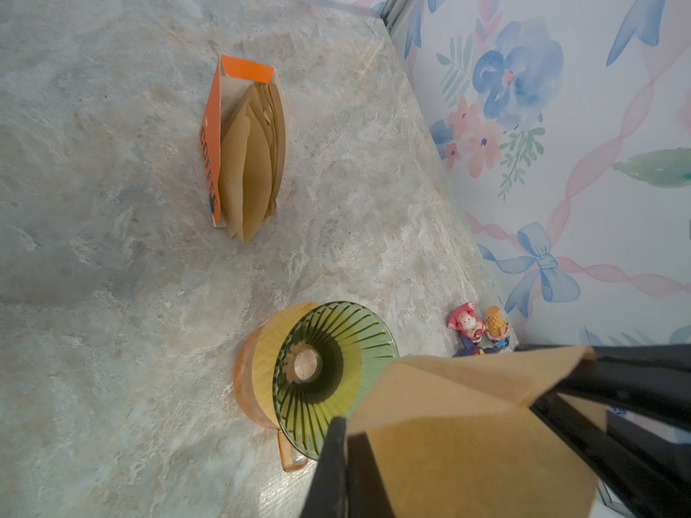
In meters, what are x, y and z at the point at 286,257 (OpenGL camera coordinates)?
(-0.074, 0.001, -0.371)

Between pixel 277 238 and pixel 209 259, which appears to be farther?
pixel 277 238

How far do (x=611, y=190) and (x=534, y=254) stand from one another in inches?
5.74

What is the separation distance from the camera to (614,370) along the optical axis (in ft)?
0.301

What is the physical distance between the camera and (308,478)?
0.311 m

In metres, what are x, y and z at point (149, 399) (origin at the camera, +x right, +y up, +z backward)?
(-0.182, -0.122, -0.269)

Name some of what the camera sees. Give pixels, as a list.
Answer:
- coffee filter [458,431]

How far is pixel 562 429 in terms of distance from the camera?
10.2 cm

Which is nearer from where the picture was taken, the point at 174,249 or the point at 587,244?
the point at 174,249

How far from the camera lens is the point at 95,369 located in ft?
0.849

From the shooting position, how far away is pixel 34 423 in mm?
233

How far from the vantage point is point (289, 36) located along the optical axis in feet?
1.571

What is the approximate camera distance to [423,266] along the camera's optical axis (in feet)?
1.559

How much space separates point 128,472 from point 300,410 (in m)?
0.168

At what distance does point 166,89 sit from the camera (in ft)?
1.184

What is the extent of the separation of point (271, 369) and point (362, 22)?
632 mm

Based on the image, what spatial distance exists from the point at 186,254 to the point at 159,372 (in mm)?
113
